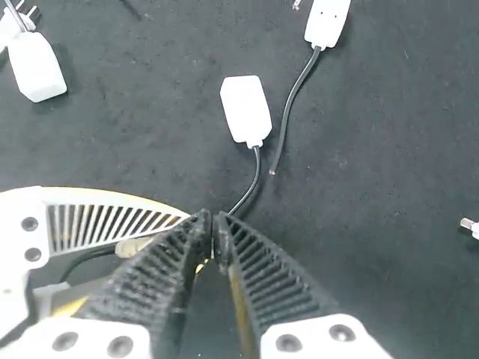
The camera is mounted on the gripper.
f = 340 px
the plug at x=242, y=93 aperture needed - 3.3 cm.
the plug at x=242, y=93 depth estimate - 25.4 cm.
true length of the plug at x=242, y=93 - 5.4 cm.
